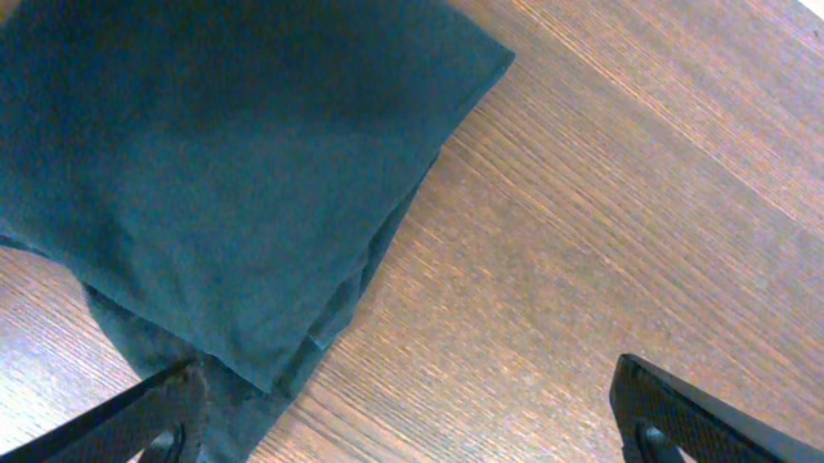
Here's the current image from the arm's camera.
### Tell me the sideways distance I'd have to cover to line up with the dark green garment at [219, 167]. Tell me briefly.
Maybe 9.8 cm left.

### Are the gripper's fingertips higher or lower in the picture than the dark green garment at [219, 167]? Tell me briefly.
In the picture, the gripper's fingertips appear lower than the dark green garment at [219, 167].

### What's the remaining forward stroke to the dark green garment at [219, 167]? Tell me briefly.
The dark green garment at [219, 167]: 13.3 cm.

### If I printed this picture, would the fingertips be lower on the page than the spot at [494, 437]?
No.

